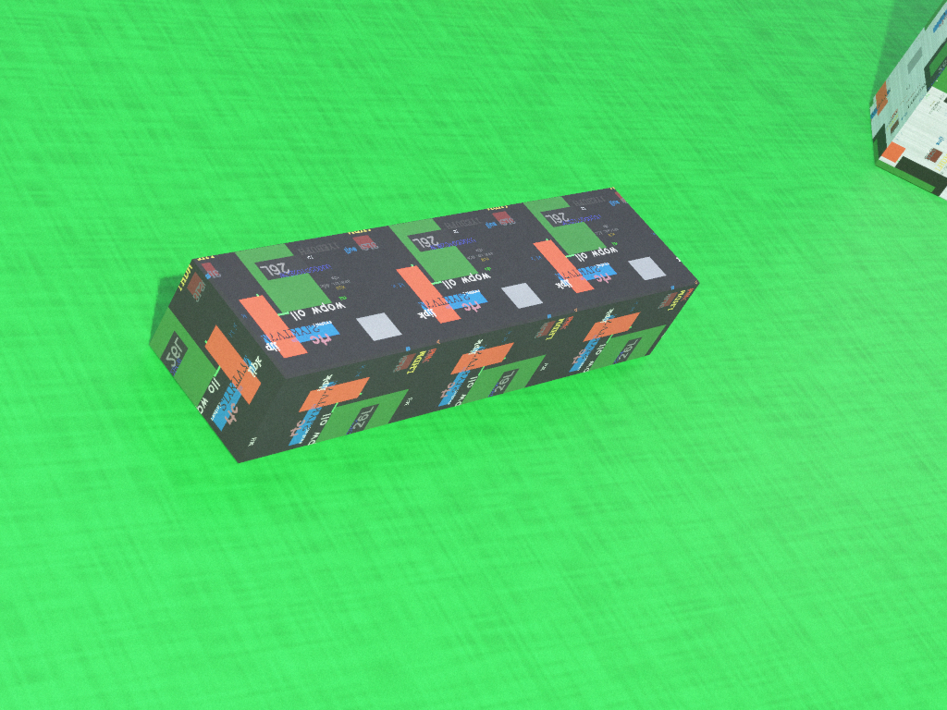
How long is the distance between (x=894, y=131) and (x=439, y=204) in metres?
0.262

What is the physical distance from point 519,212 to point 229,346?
0.138m

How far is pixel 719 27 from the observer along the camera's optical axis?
0.960 meters

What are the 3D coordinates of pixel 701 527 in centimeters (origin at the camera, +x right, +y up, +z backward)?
(7.4, -5.6, -68.7)

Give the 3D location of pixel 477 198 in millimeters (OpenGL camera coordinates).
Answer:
(2, 57, -767)

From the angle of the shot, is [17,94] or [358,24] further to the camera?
[358,24]

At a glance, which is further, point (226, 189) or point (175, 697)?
point (226, 189)

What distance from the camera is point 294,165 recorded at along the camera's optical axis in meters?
0.730

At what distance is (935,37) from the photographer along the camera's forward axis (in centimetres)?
92.6

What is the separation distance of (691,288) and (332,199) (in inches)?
4.97

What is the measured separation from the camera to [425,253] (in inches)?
26.02

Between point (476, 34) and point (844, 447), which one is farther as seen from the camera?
point (476, 34)

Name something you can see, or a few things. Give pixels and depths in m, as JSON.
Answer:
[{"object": "box", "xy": [415, 317], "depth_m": 0.635}]

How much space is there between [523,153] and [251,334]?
0.235 m

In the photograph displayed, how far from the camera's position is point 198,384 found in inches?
24.23

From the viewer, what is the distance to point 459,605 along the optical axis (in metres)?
0.609

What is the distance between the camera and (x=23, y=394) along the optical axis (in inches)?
23.27

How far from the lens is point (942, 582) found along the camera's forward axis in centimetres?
72.6
